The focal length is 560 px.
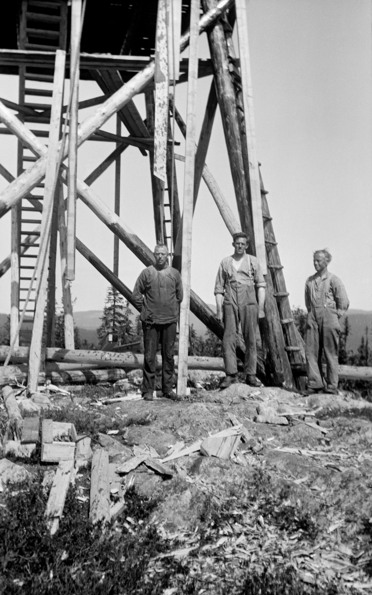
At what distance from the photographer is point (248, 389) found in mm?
7965

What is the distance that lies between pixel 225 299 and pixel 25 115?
6.52 m

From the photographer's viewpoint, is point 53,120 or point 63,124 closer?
point 53,120

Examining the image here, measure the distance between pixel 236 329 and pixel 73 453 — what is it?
3916 mm

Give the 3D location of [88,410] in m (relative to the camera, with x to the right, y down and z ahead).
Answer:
(-1.22, 1.41, 7.04)

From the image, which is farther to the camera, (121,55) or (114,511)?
(121,55)

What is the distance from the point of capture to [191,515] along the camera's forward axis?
4.05m

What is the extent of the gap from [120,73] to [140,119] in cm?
111

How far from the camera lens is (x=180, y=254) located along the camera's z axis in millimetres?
8805

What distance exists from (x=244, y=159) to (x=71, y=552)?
705 centimetres

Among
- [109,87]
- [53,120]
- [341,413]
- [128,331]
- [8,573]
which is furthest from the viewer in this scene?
[128,331]

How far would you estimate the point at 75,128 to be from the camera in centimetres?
848

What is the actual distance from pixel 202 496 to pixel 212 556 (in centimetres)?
75

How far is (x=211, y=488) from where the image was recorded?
4477mm

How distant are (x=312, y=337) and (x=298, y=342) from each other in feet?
3.73

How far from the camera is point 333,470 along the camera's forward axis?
187 inches

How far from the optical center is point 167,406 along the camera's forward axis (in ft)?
22.8

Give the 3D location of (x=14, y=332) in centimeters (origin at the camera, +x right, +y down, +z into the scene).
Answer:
(-328, 68, 1077)

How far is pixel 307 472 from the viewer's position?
15.4ft

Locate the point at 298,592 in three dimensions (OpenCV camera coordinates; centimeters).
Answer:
(60, 158, 302)

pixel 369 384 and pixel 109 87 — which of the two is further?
pixel 109 87

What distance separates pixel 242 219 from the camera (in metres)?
8.98

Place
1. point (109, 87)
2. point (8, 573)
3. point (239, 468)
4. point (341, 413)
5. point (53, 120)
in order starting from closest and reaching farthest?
point (8, 573)
point (239, 468)
point (341, 413)
point (53, 120)
point (109, 87)
